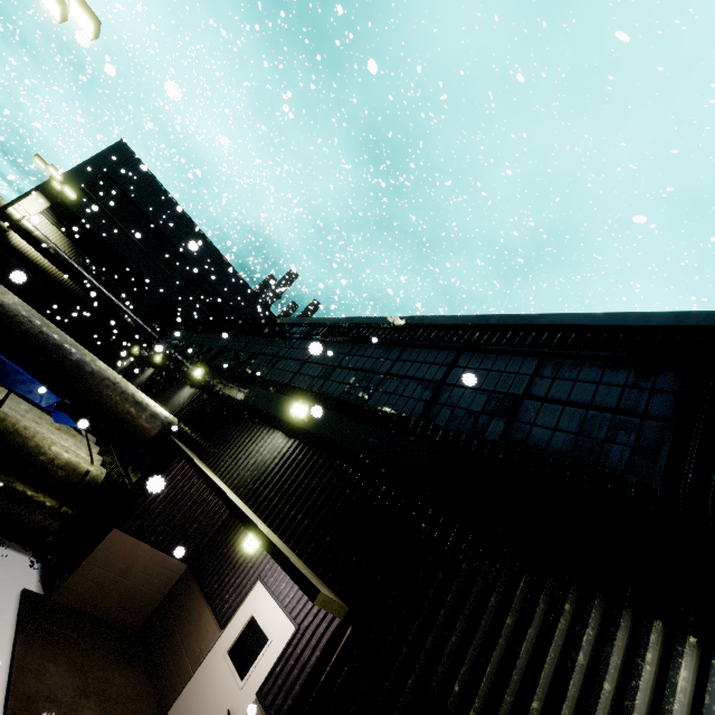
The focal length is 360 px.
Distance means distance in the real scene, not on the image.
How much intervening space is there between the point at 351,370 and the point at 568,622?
499 centimetres

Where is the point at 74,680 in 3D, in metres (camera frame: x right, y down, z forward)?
(-4.44, 5.07, 5.60)

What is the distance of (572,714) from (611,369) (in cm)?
316

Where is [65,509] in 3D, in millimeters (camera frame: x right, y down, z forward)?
(-6812, 3556, 8336)

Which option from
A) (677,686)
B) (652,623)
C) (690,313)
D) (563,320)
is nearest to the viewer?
(677,686)

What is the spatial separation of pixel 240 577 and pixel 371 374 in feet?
16.4

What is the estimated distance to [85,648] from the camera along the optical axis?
635 centimetres

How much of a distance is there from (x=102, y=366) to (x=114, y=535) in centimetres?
374

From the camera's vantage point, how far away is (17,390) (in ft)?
32.8

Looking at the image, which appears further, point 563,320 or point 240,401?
point 240,401

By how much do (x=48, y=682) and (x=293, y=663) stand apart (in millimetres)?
3577

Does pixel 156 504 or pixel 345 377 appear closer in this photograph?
pixel 345 377

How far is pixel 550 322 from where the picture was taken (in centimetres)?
469

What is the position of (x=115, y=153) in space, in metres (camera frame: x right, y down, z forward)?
(-15.90, -13.40, 23.50)

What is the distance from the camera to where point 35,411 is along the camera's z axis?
32.6 ft

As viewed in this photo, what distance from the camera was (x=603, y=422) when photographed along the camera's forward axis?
3.69m

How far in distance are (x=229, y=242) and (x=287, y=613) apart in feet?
41.8

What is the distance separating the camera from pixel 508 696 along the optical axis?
2.55 metres

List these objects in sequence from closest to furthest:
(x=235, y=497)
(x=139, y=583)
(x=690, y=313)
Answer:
(x=690, y=313) → (x=235, y=497) → (x=139, y=583)

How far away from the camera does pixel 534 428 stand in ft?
13.3

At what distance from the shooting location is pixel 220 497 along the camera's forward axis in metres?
5.27

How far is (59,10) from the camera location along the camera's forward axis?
9.12 metres
